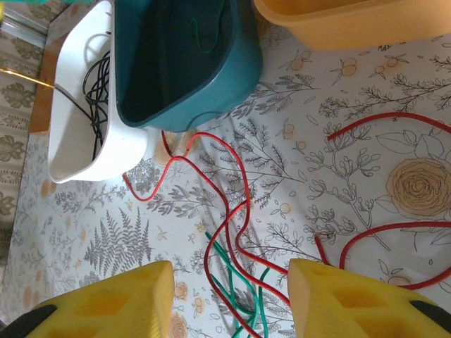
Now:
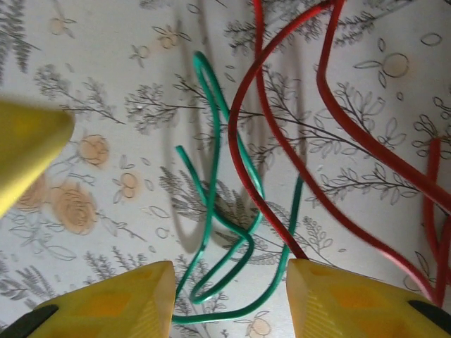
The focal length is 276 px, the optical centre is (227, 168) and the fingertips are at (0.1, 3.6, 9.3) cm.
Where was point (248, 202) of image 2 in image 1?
[252, 295]
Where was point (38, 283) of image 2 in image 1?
out of view
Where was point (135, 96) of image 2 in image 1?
[193, 257]
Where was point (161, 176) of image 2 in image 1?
[211, 294]
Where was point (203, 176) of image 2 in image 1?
[228, 288]
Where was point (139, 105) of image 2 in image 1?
[195, 260]
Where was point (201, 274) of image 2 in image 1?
out of view
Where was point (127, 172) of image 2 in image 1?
[196, 297]
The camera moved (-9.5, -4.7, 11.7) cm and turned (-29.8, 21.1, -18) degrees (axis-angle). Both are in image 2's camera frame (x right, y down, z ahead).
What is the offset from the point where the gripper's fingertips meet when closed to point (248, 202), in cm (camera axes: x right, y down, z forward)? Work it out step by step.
In image 1: (252, 295)
Lens distortion: small
Without the rotation = (252, 295) rotated by (29.8, -21.1, 18) degrees = (133, 132)
Disparity in x = 133 - 248 = -115 px
Pixels from centre = 133 - 227 = -94 px
Depth = (focal length · move right - pixels from centre · move ahead) / disparity = (276 · (-9.5) - (-94) · 11.7) / (-115) = (-2622 - (-1099.8)) / (-115) = -1522.2 / (-115) = 13.2 cm
Right of the camera = (x - centre x) · depth / focal length = (248 - 227) · 13.2 / 276 = 1.0 cm
Down from the camera = (y - centre y) · depth / focal length = (202 - 168) · 13.2 / 276 = 1.6 cm
Offset = (right, down, depth) - fingertips = (1.0, 1.6, 13.2) - (0.1, 3.6, 9.3) = (0.9, -2.0, 3.9) cm
Would the fingertips close on that exact spot? no
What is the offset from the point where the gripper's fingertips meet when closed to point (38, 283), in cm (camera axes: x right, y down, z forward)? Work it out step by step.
In image 1: out of view, so can't triangulate
Estimated depth ≈ 17.4 cm
Right of the camera ≈ -12.1 cm
Down from the camera ≈ 7.3 cm
Offset = (right, down, depth) - fingertips = (-12.1, 7.3, 17.4) - (0.1, 3.6, 9.3) = (-12.2, 3.7, 8.1) cm
Would the fingertips close on that exact spot? no
